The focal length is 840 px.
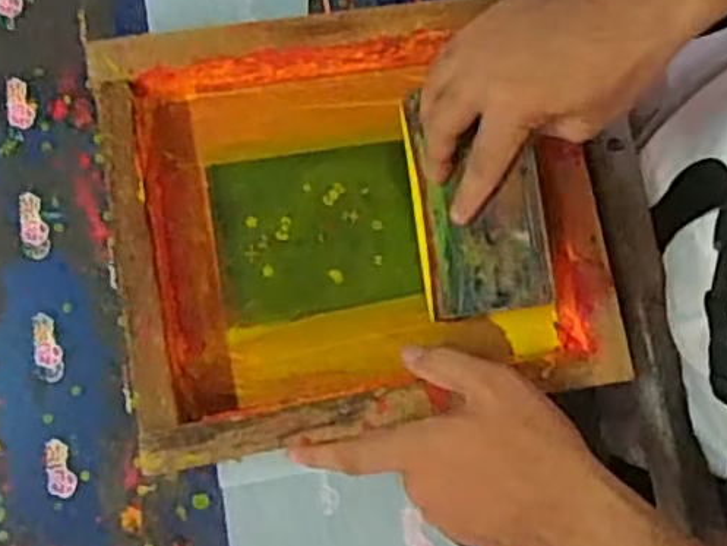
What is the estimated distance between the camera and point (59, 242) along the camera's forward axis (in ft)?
1.718

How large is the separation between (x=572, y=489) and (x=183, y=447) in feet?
0.674

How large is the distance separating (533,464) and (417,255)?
0.517 ft

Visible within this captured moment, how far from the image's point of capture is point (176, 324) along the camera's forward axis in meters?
0.512

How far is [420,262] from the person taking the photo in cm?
53.6

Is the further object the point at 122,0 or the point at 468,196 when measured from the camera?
the point at 122,0

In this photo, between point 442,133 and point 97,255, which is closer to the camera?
point 442,133

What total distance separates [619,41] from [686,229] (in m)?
0.144

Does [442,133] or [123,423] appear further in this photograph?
[123,423]

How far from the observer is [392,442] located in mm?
462

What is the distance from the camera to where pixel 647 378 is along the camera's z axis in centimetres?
52.1

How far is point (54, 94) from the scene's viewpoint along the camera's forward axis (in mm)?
533

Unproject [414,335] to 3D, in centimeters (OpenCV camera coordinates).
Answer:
(3.2, 3.9, 53.3)

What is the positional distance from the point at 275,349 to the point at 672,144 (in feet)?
0.947

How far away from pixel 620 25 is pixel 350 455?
0.867 ft

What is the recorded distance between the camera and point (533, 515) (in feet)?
1.415

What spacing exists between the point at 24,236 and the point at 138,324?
11.0 cm

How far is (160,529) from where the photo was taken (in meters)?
0.506

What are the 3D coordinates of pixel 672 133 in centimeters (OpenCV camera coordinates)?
(20.4, -9.3, 55.3)

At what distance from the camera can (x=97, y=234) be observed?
1.713ft

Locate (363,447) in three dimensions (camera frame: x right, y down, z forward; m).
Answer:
(0.000, 0.095, 0.467)
